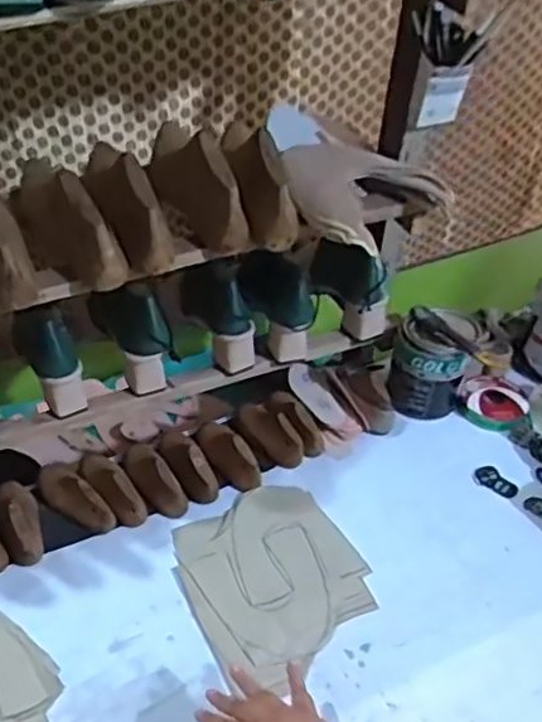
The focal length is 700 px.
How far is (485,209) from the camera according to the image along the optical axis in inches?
61.69

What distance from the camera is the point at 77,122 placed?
105.8 cm

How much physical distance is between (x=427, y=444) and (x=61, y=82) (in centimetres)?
71.3

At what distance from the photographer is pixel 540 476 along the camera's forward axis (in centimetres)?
101.5

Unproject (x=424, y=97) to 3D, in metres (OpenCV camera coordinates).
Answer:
(0.179, -0.301, 0.942)

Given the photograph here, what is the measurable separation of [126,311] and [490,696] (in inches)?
24.48

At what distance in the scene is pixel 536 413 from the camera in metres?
1.088

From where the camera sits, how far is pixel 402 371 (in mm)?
1070

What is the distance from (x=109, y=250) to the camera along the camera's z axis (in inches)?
29.47

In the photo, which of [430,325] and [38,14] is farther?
[430,325]

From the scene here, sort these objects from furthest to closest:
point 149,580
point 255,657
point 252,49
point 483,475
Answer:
point 252,49 > point 483,475 > point 149,580 > point 255,657

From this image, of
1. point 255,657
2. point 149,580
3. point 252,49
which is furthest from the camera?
point 252,49

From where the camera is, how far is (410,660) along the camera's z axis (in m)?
0.774

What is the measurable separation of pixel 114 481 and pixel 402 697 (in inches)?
17.75

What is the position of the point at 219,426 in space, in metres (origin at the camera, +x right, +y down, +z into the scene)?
(-0.074, 0.101, 0.998)

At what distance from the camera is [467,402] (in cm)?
110.4

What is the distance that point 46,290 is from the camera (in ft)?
2.524

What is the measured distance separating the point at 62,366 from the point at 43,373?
0.036 meters

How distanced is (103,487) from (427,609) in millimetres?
442

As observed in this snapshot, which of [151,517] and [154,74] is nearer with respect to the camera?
[151,517]

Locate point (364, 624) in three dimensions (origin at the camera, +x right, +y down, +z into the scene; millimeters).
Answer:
(112, 317, 805)

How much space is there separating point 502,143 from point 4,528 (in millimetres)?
1162

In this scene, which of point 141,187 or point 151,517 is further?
point 151,517
